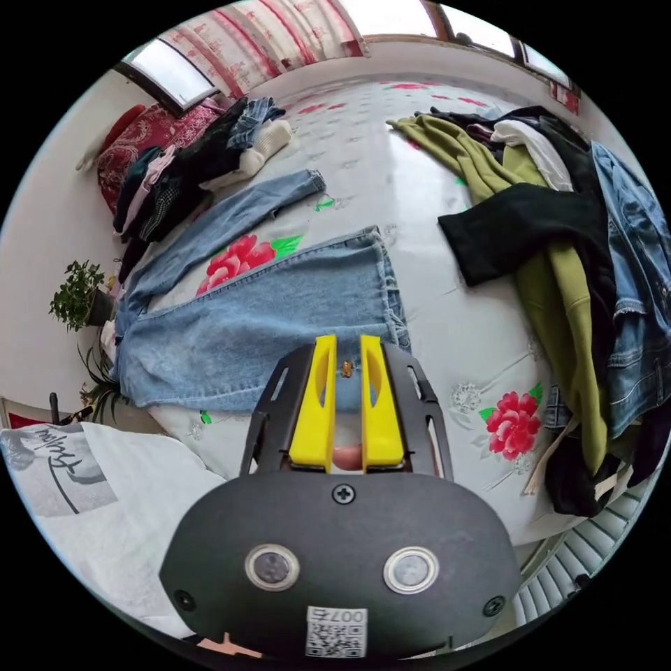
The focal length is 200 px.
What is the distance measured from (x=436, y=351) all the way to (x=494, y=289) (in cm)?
10.7

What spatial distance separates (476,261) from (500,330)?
81 millimetres

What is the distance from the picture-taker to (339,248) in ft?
0.787

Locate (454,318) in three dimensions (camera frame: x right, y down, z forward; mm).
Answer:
(127, -26, 190)

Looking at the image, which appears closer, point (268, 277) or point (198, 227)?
point (268, 277)

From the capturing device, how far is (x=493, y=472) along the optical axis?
0.144 meters

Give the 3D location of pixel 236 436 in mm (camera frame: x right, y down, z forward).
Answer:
(-141, 132, 236)

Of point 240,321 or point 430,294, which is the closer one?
point 430,294

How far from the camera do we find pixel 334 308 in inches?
9.03

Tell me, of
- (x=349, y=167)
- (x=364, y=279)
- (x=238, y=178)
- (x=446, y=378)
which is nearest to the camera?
(x=446, y=378)

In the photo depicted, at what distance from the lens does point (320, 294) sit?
9.39 inches

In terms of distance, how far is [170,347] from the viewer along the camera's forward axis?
31.4 centimetres

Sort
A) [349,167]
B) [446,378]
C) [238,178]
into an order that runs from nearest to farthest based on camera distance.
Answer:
[446,378], [349,167], [238,178]

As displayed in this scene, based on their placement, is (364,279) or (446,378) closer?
(446,378)

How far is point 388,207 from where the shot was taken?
0.791 ft

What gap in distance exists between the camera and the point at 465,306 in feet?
0.616

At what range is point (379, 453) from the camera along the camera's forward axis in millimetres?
59

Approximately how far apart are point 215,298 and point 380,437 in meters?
0.335

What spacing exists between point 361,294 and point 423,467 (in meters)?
0.195

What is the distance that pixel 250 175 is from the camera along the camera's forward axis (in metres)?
0.377

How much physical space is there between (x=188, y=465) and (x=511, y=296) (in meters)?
0.555

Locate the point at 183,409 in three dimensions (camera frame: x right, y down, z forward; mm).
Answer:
(-280, 121, 281)

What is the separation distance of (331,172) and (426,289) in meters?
0.304
